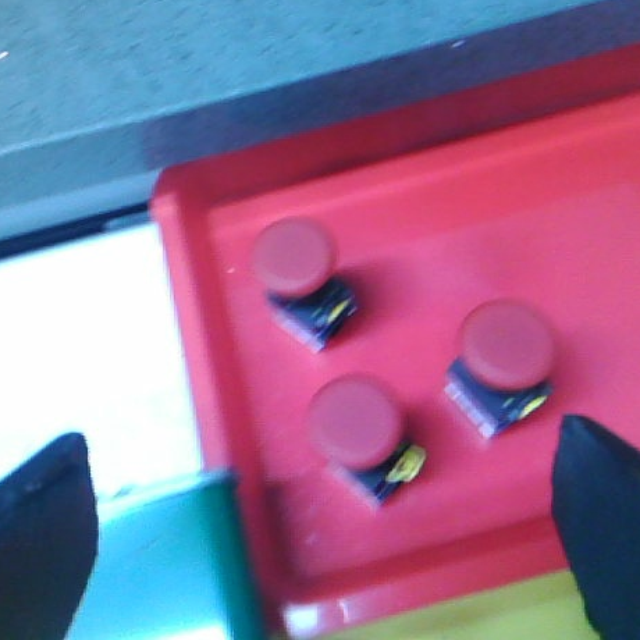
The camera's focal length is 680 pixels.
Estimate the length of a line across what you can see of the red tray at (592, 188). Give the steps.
Actual span ≈ 22.8 cm
Edges: (437, 99), (560, 566)
Apparent span = √((560 - 437)² + (566 - 99)²) = 483 px
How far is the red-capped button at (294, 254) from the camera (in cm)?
29.4
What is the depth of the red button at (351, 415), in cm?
25.8
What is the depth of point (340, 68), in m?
0.313
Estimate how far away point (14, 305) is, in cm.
38.9
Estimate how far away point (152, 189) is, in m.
0.384
